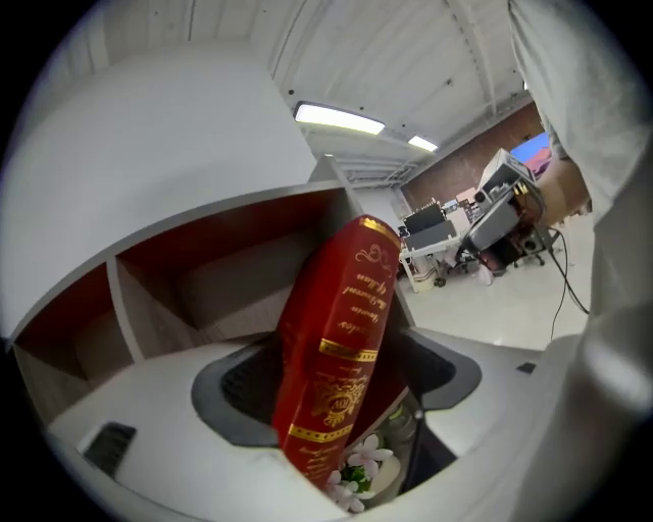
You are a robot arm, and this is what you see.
Checking: how far is point (255, 285) from my camera right now? (in cm) Format: JSON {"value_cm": 22.0}
Point (363, 334) — depth? (in cm) Format: JSON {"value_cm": 9.2}
depth of point (257, 183)
(in cm) Format: JSON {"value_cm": 26.5}
How far off is point (384, 154) from whoever took this picture? (in cm) Format: JSON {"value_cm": 302.0}
the depth at point (308, 196)? (in cm) Format: JSON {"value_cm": 16.1}
